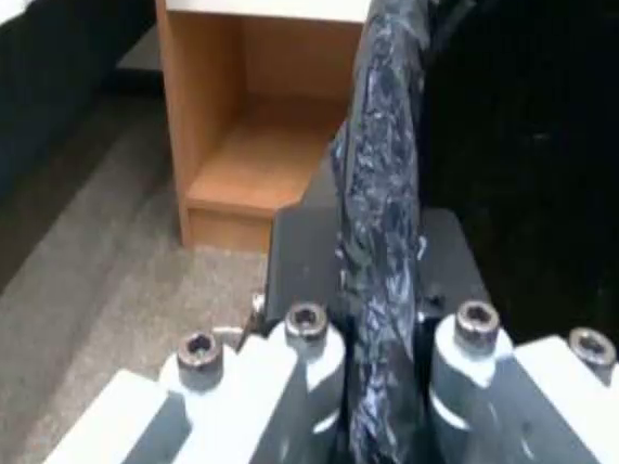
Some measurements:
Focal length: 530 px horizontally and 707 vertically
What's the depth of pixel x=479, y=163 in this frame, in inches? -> 7.9
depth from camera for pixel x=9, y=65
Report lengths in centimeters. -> 53.7
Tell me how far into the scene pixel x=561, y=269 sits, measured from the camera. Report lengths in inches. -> 8.7
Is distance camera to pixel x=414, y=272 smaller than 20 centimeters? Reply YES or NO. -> YES
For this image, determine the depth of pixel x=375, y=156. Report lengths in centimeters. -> 10.3
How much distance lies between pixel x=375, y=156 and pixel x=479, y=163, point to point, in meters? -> 0.111
